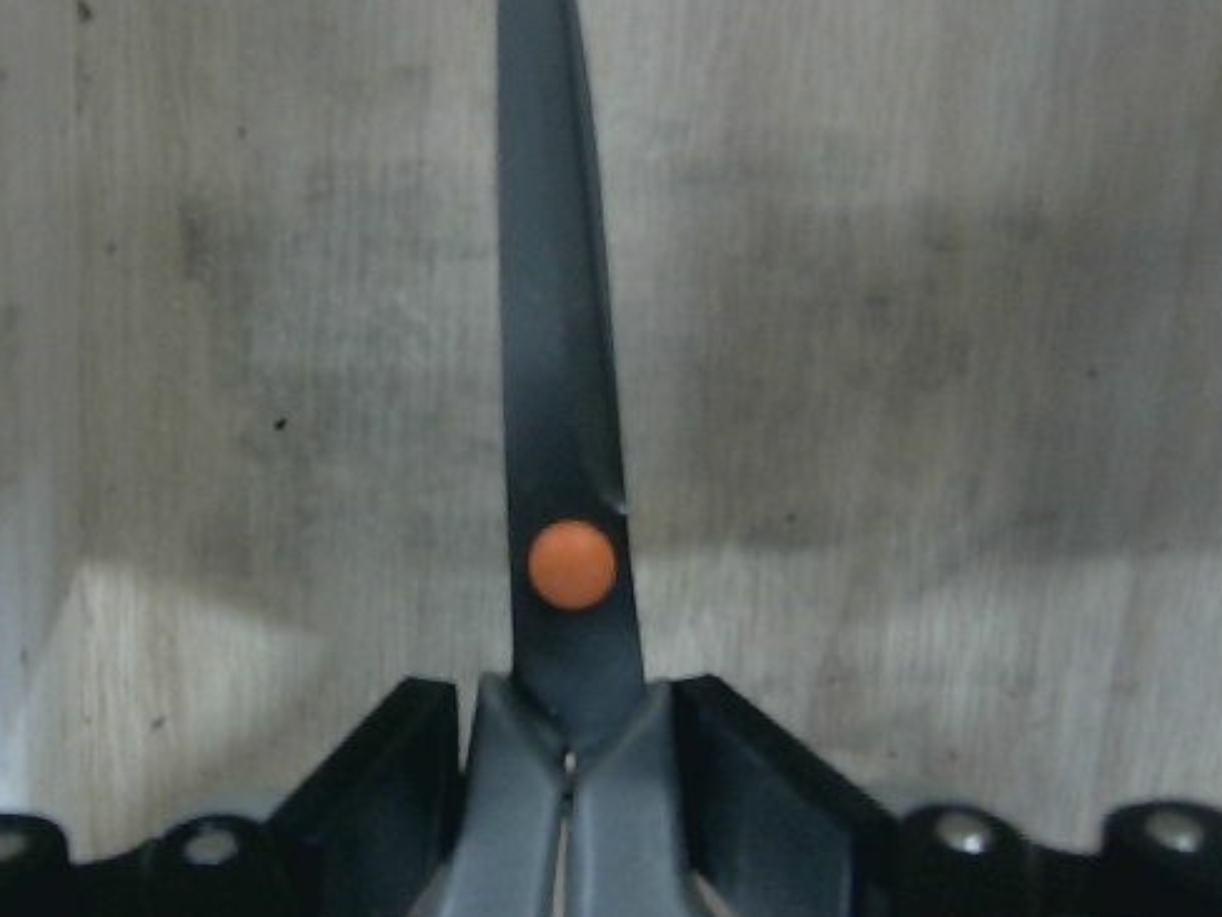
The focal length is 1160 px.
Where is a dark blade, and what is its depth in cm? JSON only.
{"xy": [577, 660], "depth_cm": 12.9}
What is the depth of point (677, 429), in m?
0.160
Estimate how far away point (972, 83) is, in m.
0.157
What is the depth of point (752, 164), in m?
0.157
